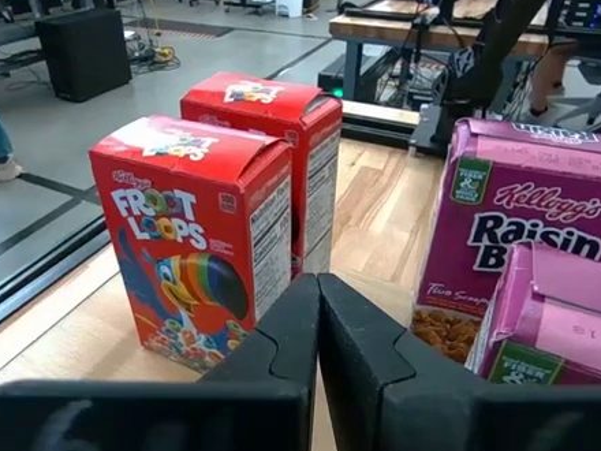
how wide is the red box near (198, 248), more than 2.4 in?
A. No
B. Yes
B.
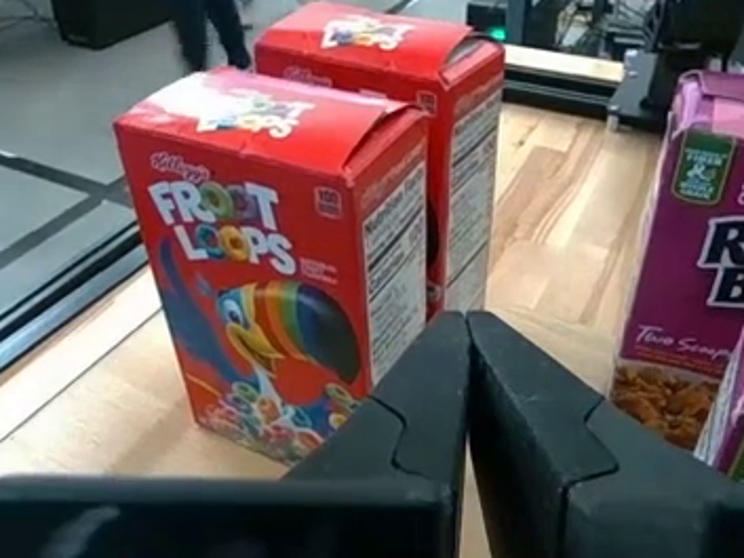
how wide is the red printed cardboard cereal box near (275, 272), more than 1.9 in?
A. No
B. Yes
B.
